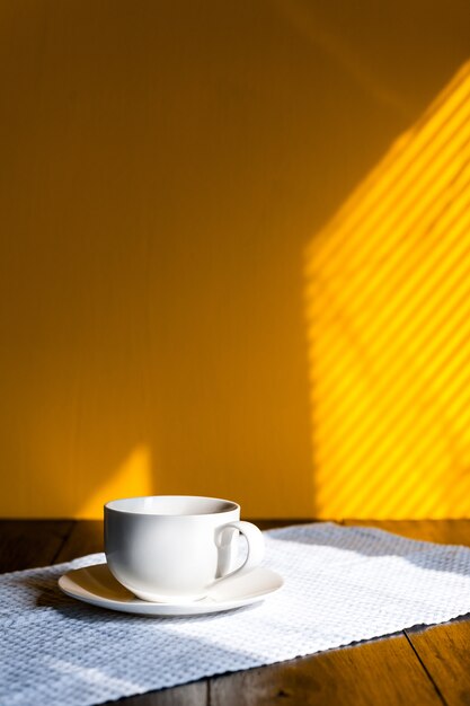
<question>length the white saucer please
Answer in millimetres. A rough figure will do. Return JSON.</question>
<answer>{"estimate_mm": 152}</answer>
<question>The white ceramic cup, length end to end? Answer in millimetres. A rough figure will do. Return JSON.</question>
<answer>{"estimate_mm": 104}</answer>
